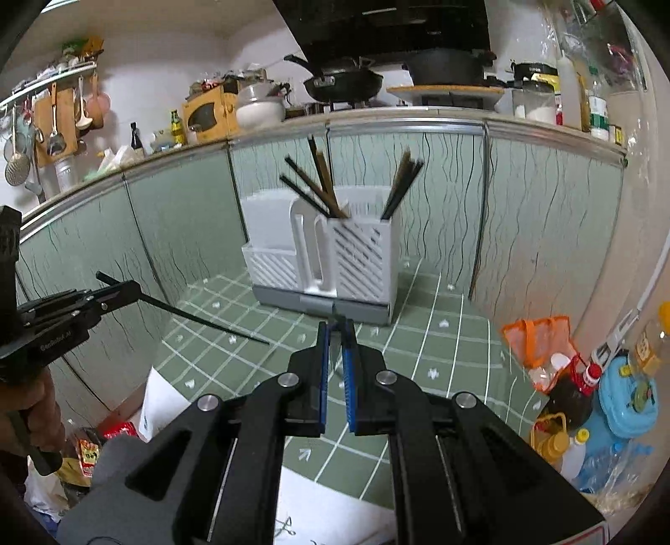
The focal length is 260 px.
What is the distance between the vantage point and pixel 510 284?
2.026 ft

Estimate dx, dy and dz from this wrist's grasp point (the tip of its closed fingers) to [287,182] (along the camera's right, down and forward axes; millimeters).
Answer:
(-51, -133, 148)

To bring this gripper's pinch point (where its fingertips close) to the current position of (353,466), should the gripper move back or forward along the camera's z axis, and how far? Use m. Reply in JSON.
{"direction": "forward", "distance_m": 0.071}

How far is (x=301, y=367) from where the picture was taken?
0.090 m

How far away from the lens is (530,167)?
17.81 inches

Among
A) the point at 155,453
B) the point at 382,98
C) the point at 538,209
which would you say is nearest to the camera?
the point at 155,453

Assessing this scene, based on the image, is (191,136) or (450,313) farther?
(191,136)

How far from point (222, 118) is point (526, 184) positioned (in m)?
1.269

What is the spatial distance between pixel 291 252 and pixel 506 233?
0.559 m

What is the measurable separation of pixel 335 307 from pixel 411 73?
89.7 cm

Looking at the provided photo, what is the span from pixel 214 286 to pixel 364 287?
0.331 meters

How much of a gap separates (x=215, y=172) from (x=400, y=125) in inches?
27.36

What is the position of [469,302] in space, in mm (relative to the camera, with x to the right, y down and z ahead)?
(235, 59, 393)

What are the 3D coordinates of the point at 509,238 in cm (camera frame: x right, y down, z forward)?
(47.2, -7.9, 56.5)

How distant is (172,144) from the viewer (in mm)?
1072

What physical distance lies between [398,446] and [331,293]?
335 millimetres

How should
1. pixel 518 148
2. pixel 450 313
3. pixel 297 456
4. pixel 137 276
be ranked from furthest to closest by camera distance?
pixel 137 276
pixel 518 148
pixel 450 313
pixel 297 456

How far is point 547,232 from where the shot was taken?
496mm

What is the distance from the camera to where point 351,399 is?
7.5 cm

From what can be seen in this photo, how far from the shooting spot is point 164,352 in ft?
1.143

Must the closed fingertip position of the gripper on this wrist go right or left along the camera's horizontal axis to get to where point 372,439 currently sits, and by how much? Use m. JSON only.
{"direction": "right", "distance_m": 0.041}

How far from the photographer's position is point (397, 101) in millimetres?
1021

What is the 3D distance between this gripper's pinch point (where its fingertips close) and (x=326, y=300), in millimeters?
250

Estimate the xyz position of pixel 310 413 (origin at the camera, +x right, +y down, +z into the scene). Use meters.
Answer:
(-0.006, 0.044, 0.069)

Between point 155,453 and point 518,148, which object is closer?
point 155,453

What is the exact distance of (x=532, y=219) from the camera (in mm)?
508

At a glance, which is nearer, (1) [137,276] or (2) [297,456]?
(2) [297,456]
